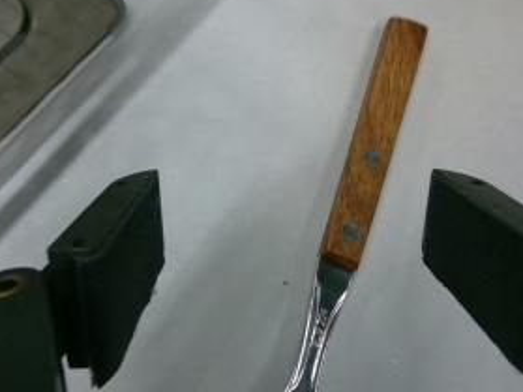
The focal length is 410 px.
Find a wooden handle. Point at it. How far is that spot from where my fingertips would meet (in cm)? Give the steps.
Where the fingertips would meet: pixel (295, 194), depth: about 11.4 cm
Wooden handle: pixel (394, 70), depth: about 14.9 cm
Forward = object depth - fingertip depth = 14.9 - 11.4 = 3.5 cm
Right of the fingertips: about 4.0 cm
Down from the fingertips: about -4.3 cm
Straight-line distance = sqrt(forward^2 + right^2 + down^2) = sqrt(3.5^2 + 4.0^2 + (-4.3)^2) = 6.8 cm
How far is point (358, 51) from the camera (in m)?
0.162
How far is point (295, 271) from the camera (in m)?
0.137
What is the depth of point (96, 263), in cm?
6.3
